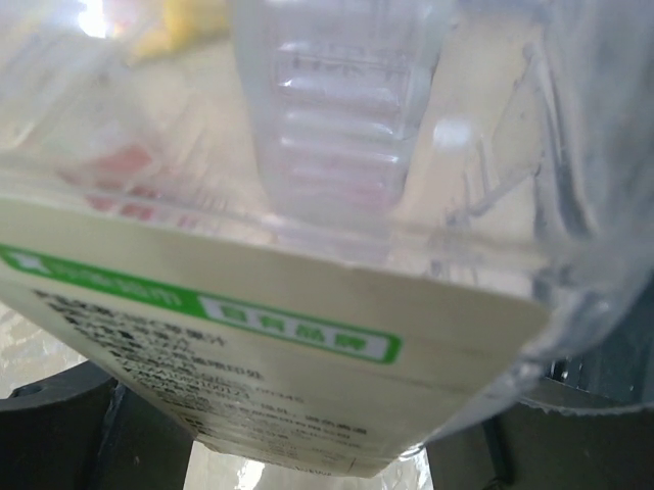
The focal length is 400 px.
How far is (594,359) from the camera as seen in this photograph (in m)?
0.249

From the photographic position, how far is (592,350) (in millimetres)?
252

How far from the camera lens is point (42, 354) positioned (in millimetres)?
253

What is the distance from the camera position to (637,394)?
0.236 m

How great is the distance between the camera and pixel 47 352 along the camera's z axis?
25.4cm

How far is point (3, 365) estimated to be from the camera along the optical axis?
0.816 ft
